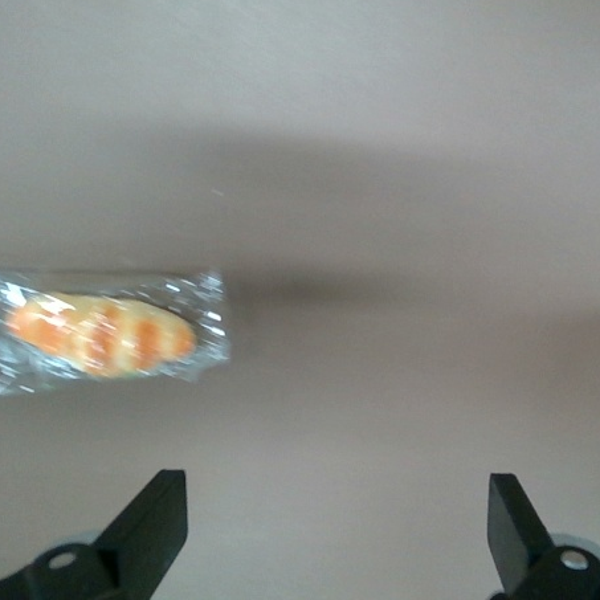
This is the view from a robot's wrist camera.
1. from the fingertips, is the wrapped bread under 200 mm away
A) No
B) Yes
A)
